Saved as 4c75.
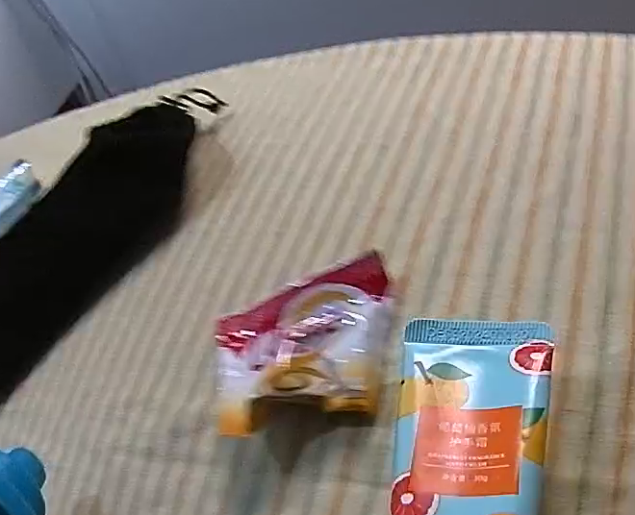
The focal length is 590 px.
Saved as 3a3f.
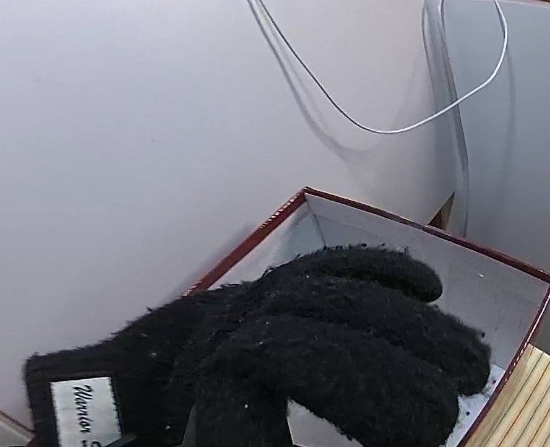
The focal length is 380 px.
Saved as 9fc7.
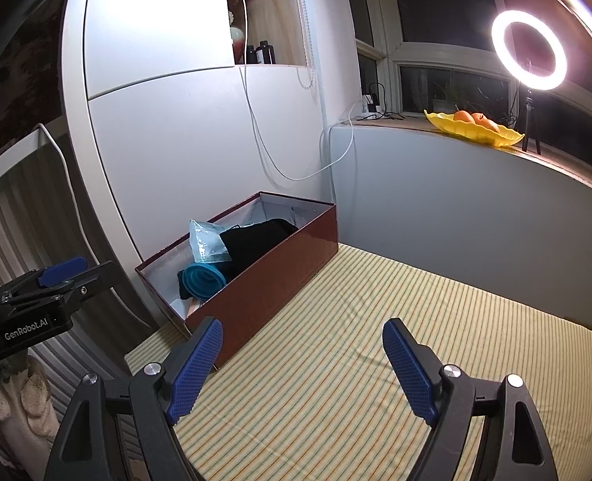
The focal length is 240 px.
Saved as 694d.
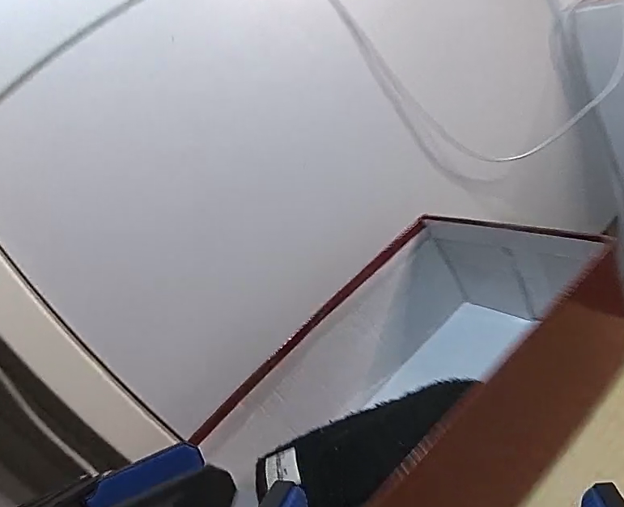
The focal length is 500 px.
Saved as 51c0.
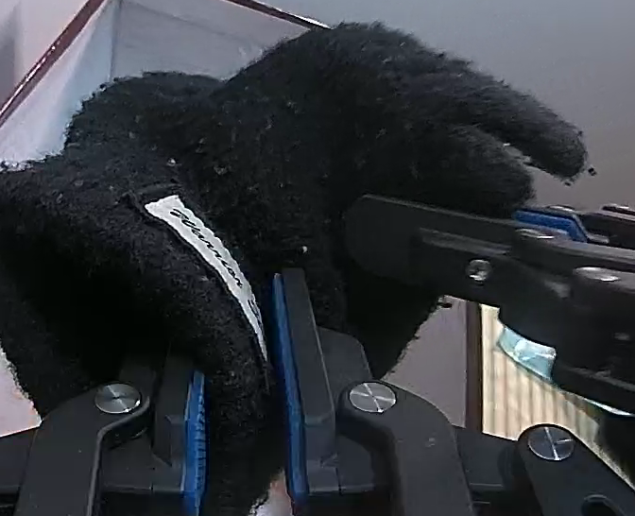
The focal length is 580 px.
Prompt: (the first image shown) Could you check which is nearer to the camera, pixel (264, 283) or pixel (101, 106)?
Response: pixel (264, 283)

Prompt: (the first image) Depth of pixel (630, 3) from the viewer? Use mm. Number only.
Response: 516

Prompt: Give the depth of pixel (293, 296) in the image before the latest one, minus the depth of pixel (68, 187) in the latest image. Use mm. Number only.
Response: 342

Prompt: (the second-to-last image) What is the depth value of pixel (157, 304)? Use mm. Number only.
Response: 374

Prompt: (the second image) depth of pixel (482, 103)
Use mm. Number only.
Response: 461

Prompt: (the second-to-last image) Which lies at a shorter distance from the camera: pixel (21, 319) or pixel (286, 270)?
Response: pixel (21, 319)

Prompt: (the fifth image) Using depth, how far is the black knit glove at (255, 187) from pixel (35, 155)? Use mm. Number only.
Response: 164

